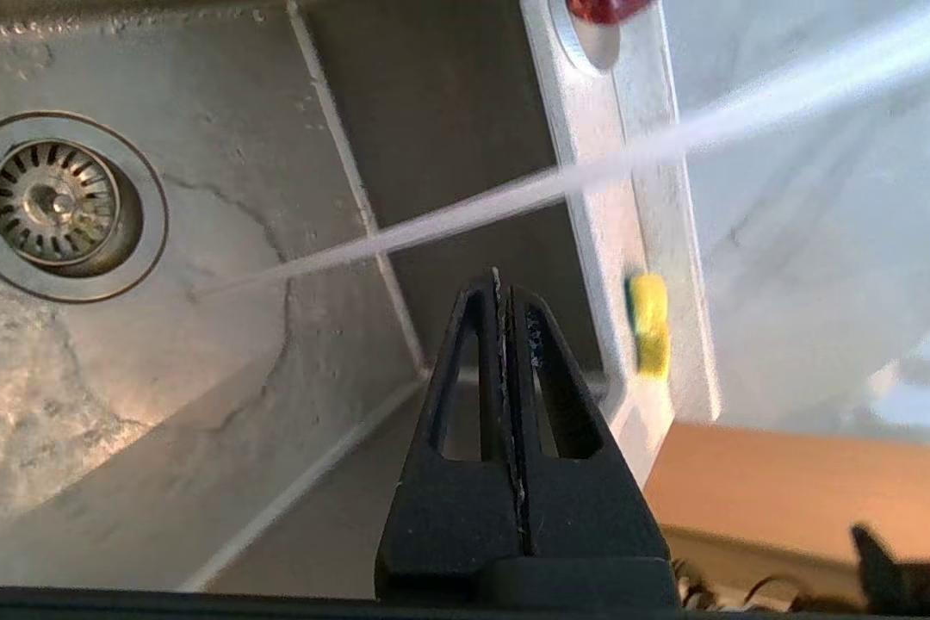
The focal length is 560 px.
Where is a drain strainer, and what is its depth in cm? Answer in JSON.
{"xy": [59, 201], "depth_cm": 34.7}
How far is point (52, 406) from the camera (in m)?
0.334
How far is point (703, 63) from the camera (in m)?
0.458
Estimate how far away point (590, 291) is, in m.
0.475
